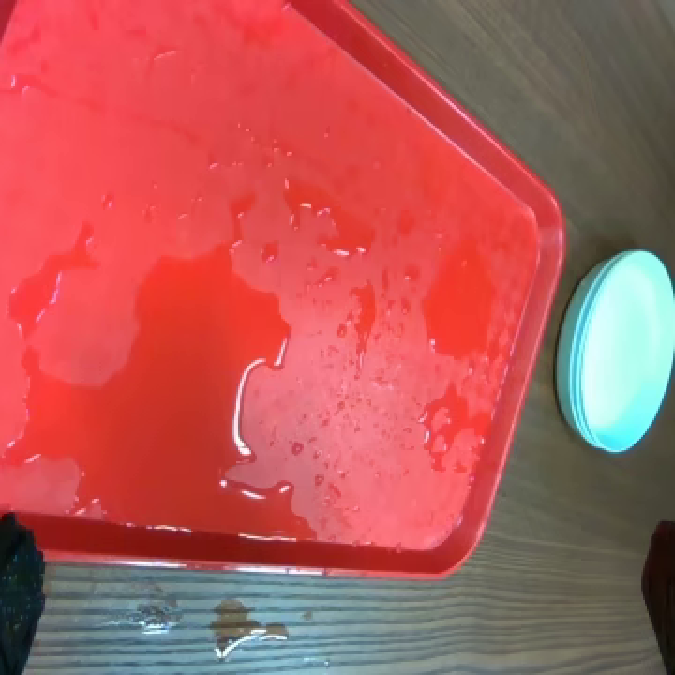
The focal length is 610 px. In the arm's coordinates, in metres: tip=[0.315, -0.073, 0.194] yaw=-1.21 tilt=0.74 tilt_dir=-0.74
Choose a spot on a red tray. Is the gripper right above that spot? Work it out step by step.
Red tray: at (194, 327)
Going straight down, the gripper lands at: (26, 359)
Offset right in the image ≈ 0.077 m
Offset up in the image ≈ 0.007 m
Image right, in the arm's axes = (cos(yaw), sin(yaw)) = (cos(-1.21), sin(-1.21)) = (0.353, -0.936)
Image up, in the arm's axes = (-sin(yaw), cos(yaw)) = (0.936, 0.353)
Move = offset right × image right + offset up × image up = 0.077 × (0.353, -0.936) + 0.007 × (0.936, 0.353) = (0.034, -0.070) m
New position = tip + move = (0.315, -0.073) + (0.034, -0.070) = (0.349, -0.143) m
Length of the move = √(0.034² + (-0.070)²) = 0.078 m
Lined up (within 0.02 m)? 0.078 ≥ 0.02, so no
